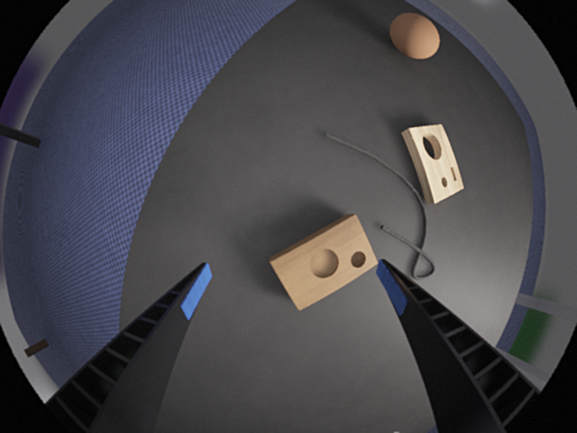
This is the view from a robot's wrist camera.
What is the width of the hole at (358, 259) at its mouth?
1.2 centimetres
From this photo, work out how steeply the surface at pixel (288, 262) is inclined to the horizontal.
0 degrees
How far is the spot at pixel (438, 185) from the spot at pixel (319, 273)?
14.0 centimetres
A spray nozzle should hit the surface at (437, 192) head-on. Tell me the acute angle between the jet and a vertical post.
1 degree
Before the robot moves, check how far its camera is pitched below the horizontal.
85 degrees
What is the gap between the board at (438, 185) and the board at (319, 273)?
8.2 centimetres
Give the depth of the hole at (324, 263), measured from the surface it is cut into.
0.4 centimetres
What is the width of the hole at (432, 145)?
3.0 centimetres
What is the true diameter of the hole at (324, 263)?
2.1 centimetres
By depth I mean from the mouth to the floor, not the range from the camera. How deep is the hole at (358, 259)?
0.5 centimetres
